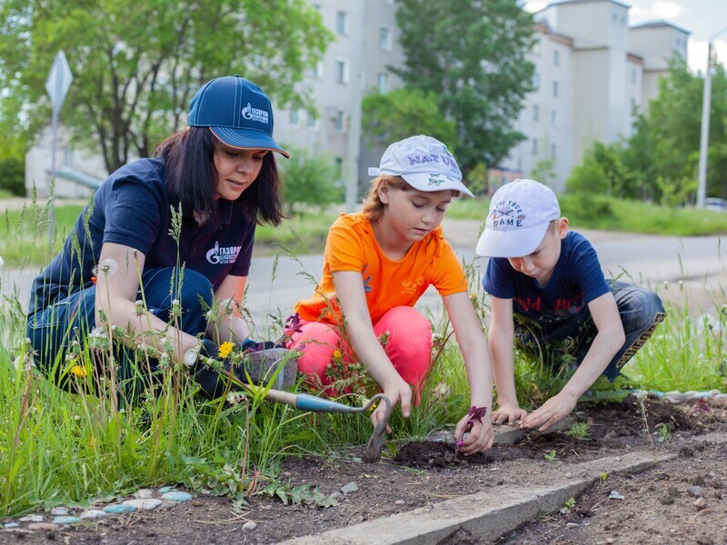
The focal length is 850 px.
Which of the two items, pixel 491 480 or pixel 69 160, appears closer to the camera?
pixel 491 480

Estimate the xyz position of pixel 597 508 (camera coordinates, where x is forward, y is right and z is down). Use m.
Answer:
(2.35, 0.65, 0.66)

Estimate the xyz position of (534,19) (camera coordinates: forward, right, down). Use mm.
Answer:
(53788, 10935, -16155)

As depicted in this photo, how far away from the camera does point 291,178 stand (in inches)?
738

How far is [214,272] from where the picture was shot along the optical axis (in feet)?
10.2

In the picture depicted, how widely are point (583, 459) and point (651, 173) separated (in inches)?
1751

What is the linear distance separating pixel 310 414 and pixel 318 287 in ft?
1.46

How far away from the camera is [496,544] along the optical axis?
2.18 metres

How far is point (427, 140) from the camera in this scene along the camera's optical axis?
3138 millimetres

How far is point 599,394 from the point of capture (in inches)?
136

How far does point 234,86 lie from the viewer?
287 cm

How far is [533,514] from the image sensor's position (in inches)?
90.3

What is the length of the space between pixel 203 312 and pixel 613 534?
1423mm

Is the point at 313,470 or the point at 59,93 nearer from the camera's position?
the point at 313,470

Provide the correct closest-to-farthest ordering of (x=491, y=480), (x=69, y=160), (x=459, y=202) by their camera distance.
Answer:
(x=491, y=480) → (x=459, y=202) → (x=69, y=160)

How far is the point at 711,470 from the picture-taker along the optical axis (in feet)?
8.46

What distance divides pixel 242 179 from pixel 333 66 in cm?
3940

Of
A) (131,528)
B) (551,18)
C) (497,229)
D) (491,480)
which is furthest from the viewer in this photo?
(551,18)

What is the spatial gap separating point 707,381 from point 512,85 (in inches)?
1674

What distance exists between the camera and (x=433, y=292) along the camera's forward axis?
8347 millimetres

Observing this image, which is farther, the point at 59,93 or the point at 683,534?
the point at 59,93

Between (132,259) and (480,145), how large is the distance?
141 feet

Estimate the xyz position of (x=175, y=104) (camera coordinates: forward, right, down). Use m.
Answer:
(17.85, -3.94, -3.52)
